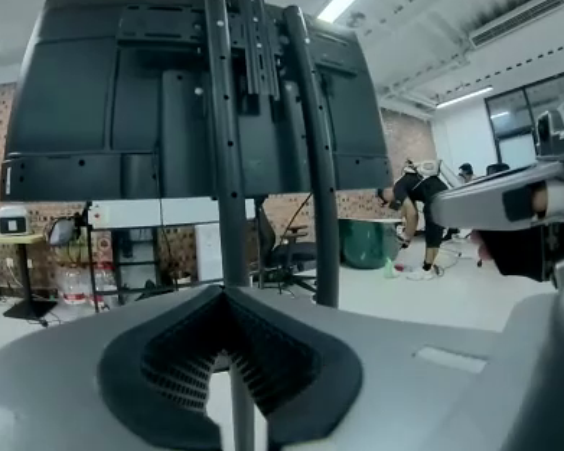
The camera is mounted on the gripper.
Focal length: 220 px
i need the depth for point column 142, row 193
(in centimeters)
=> about 37.3 centimeters
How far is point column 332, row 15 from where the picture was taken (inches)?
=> about 53.3 inches
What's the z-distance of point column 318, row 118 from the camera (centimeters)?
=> about 43.8 centimeters
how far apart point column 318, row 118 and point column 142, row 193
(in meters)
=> about 0.406 meters
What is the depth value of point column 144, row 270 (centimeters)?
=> about 168.6 centimeters
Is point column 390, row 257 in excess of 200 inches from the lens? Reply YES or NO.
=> NO
